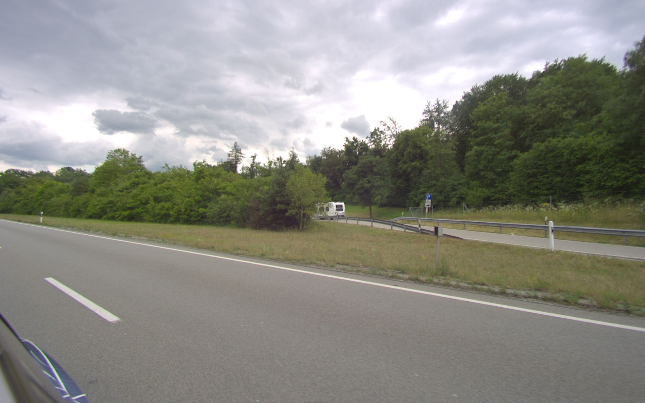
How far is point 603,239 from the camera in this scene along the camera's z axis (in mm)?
17301

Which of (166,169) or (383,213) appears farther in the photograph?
(383,213)

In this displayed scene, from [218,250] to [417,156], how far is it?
4853 cm

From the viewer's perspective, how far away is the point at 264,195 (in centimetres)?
2470

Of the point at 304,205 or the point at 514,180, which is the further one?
the point at 514,180

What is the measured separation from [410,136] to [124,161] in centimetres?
5332

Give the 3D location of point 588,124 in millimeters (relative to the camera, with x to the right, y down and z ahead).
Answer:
(27118, -7384, 33578)

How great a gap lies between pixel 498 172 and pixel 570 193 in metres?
13.4

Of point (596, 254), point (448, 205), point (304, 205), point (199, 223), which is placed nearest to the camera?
point (596, 254)

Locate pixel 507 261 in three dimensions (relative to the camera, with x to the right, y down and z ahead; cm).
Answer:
(586, 184, 1033)

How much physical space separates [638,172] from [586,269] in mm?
25264

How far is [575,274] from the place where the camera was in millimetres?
8211

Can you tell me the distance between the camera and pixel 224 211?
30.8 m

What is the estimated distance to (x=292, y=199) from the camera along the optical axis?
976 inches

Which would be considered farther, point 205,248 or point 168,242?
point 168,242

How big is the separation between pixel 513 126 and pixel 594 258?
40.4 m

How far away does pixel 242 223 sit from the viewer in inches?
1115

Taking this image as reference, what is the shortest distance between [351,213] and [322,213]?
4436cm

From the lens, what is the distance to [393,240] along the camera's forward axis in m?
18.3

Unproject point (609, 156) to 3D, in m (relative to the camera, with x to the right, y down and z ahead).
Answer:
(23.17, -3.40, 26.55)

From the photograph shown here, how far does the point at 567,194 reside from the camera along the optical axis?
99.9ft

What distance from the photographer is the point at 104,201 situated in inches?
1845

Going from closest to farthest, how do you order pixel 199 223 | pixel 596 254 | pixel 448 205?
pixel 596 254 < pixel 199 223 < pixel 448 205
